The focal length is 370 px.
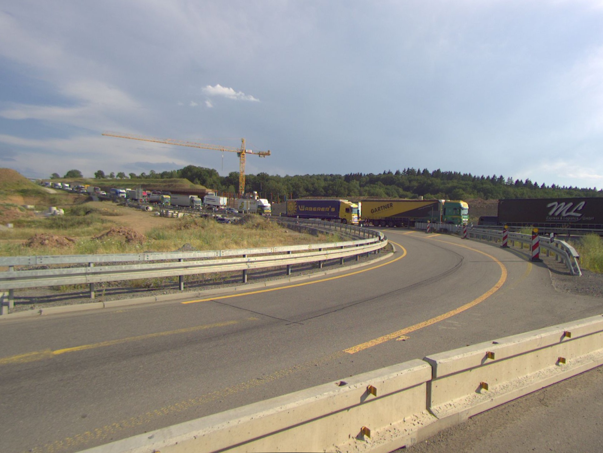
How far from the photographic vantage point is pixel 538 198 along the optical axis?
4259cm

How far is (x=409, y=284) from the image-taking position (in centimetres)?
991

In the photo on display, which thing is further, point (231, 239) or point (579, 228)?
point (579, 228)

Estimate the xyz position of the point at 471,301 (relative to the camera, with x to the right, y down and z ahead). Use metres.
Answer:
(3.51, 1.48, 7.71)

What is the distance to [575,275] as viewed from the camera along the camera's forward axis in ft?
38.4

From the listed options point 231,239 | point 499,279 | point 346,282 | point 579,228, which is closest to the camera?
point 346,282

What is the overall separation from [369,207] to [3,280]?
182ft

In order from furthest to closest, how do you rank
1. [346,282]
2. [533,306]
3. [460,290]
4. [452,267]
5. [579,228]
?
[579,228]
[452,267]
[346,282]
[460,290]
[533,306]

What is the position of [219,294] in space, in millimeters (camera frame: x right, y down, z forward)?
(-1845, 1471, 8347)

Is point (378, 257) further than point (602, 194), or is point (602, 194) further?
point (602, 194)

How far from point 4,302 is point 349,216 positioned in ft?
189

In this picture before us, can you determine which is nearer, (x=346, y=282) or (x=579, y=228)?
(x=346, y=282)

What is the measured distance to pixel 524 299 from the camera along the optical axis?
798 centimetres

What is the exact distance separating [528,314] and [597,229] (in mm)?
39442

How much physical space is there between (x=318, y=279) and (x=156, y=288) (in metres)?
4.34

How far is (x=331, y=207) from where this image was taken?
214ft

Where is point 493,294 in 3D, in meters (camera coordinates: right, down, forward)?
(4.32, 1.48, 8.44)

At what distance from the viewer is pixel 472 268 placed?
13668 millimetres

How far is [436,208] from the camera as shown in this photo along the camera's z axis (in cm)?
4567

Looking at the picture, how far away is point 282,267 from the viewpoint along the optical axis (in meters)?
13.6

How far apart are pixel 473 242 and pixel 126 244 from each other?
2355cm

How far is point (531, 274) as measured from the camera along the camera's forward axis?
11917 mm

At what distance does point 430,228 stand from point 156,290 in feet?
135
